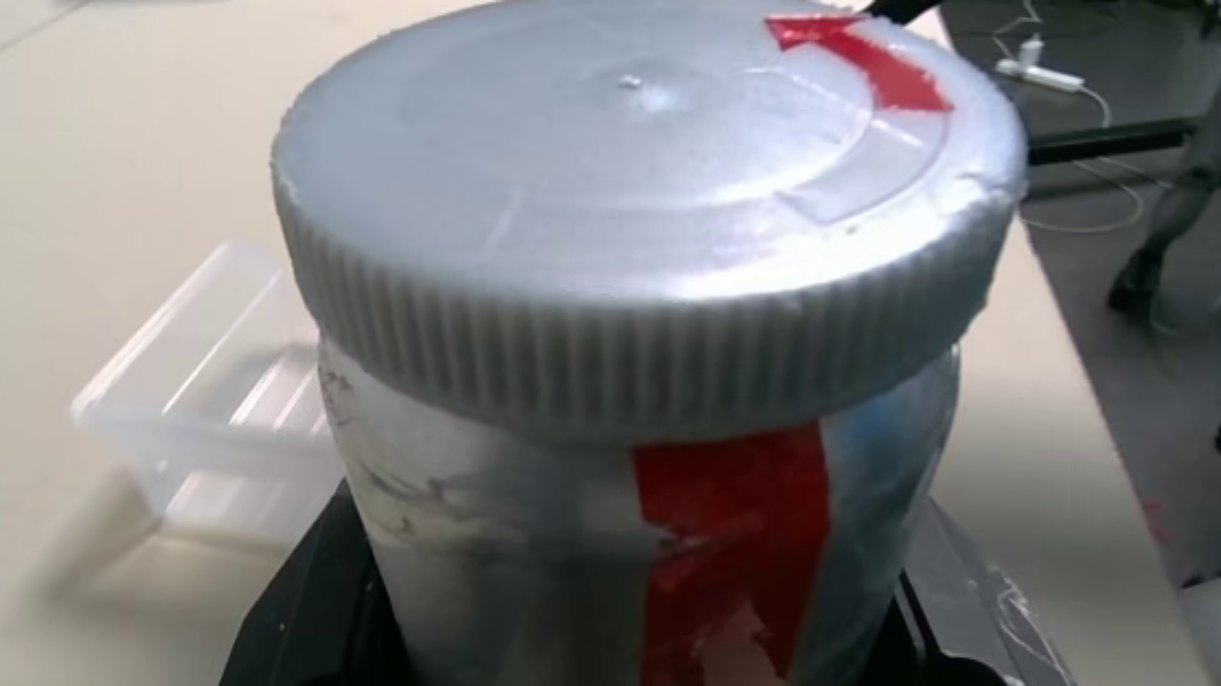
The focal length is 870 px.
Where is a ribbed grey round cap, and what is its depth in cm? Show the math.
Pixel: (584, 215)
Opposite edges: (281, 215), (1009, 215)
Span in pixels = 1009 - 281 = 728 px
Real span ≈ 4.9 cm
Depth = focal length · real span / span in pixels = 870 · 4.9 / 728 = 5.9 cm
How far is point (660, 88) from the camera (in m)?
0.066
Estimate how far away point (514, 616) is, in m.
0.068
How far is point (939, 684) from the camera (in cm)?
7.8
